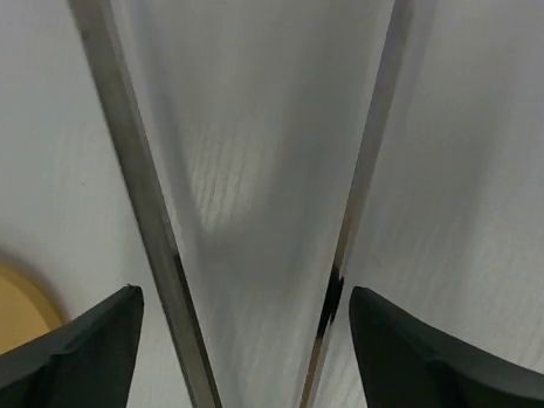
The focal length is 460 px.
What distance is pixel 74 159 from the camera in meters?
0.168

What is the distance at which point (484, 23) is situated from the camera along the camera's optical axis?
0.138m

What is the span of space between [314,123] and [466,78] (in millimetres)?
47

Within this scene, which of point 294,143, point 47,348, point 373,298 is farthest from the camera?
point 294,143

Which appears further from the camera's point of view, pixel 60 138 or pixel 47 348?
pixel 60 138

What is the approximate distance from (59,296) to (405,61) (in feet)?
0.505

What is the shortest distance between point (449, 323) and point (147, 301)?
0.109 metres

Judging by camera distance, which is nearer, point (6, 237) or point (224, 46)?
point (224, 46)

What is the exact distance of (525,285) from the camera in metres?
0.147

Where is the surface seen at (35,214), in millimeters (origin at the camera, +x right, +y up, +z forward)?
(-93, -4, 175)

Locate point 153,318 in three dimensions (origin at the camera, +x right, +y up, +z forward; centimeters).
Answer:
(-4.6, -4.4, 17.3)

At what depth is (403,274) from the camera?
0.154 m

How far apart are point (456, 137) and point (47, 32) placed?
143 mm

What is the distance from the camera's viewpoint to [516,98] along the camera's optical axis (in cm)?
14.0

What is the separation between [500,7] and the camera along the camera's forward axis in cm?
13.7

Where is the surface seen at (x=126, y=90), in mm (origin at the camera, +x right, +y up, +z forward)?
(-50, 39, 159)

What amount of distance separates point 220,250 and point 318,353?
0.169ft

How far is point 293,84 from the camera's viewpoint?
150 mm

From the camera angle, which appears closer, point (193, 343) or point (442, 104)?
point (442, 104)

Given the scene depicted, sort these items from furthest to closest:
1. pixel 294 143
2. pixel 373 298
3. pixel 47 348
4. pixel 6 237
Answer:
pixel 6 237, pixel 294 143, pixel 373 298, pixel 47 348

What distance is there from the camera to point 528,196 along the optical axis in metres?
0.143

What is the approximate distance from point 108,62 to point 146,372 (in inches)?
4.65

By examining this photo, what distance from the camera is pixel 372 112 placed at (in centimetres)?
14.7
